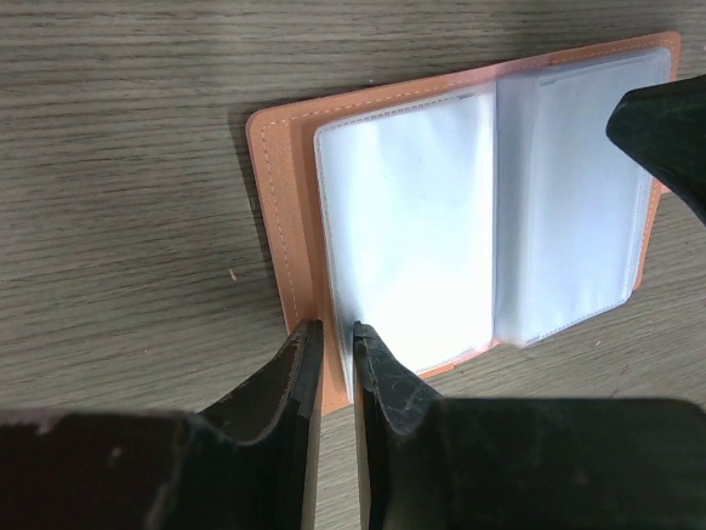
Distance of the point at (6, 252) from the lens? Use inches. 4 in
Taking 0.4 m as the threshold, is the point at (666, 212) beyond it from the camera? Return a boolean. false
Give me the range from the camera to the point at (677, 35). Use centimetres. 17 cm
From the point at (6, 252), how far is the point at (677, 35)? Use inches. 9 in
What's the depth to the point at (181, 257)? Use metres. 0.13 m
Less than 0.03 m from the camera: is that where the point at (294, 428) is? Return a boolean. false
